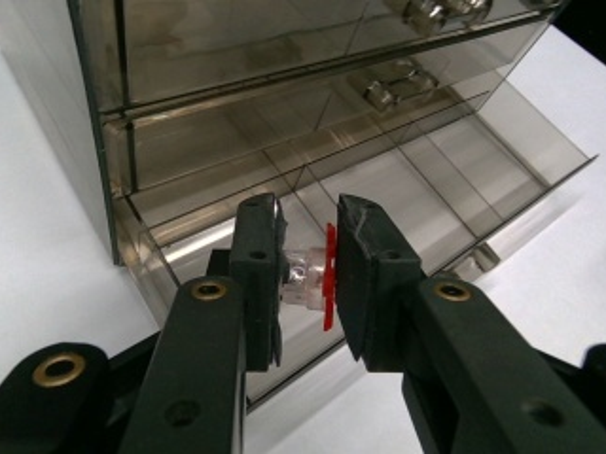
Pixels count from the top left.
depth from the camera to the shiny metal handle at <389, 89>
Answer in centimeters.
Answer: 15.4
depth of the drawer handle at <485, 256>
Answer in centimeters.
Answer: 17.6
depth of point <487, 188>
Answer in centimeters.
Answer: 22.9
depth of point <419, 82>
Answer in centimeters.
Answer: 16.7
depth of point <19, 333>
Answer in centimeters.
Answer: 12.6
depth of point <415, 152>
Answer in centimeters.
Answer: 22.6
